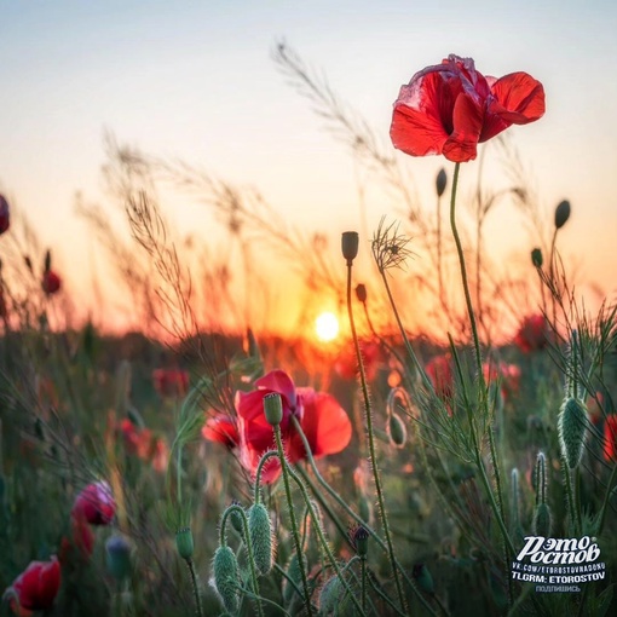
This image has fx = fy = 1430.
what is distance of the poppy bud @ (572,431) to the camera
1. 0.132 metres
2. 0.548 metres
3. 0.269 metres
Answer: 2
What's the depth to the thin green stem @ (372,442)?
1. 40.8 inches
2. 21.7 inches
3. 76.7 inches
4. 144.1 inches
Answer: 2
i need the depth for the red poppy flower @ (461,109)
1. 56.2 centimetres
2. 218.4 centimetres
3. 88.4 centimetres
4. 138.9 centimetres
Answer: 1
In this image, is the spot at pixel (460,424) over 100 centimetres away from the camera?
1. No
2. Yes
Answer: 1
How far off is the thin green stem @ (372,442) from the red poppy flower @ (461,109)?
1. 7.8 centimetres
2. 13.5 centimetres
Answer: 2
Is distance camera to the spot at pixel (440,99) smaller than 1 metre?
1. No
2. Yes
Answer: 2
